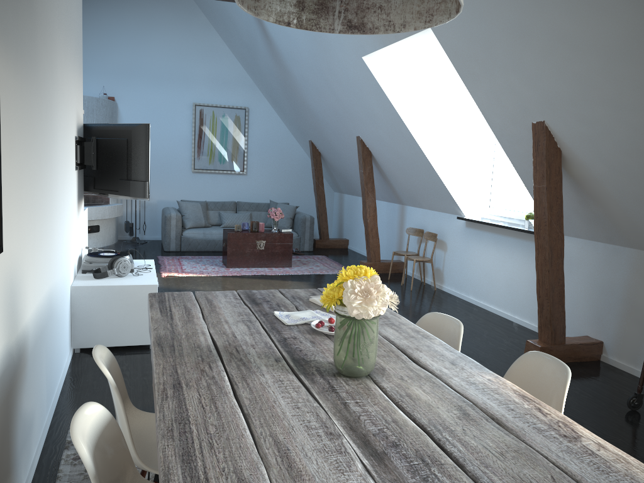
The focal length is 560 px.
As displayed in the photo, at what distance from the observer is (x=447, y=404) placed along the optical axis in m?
1.65

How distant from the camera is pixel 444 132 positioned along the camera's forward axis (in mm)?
6199

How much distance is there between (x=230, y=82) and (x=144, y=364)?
694cm

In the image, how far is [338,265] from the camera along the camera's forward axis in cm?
822

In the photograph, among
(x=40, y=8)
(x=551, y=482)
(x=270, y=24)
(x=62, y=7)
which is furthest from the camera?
(x=270, y=24)

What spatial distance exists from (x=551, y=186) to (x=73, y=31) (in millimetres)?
3744

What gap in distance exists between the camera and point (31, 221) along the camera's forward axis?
8.23 ft

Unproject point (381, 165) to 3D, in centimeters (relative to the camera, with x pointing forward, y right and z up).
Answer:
(756, 81, 103)

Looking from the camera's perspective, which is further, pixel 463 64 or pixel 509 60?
pixel 463 64

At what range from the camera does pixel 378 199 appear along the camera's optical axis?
876 centimetres

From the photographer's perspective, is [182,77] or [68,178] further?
[182,77]

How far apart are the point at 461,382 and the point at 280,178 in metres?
8.78

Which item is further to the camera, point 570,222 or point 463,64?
point 570,222

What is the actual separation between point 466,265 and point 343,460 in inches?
211

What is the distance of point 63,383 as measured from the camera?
356cm

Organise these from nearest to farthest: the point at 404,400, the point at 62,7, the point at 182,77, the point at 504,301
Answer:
the point at 404,400
the point at 62,7
the point at 504,301
the point at 182,77

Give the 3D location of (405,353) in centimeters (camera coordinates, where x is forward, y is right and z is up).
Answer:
(211, 31, -42)

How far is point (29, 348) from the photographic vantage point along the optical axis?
249 cm

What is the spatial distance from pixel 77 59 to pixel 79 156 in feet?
2.51

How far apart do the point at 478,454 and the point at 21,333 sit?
188 centimetres

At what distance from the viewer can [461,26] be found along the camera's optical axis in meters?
4.09

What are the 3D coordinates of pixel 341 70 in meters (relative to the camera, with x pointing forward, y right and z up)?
(6.43, 0.22, 1.98)

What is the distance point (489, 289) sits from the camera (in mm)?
6002
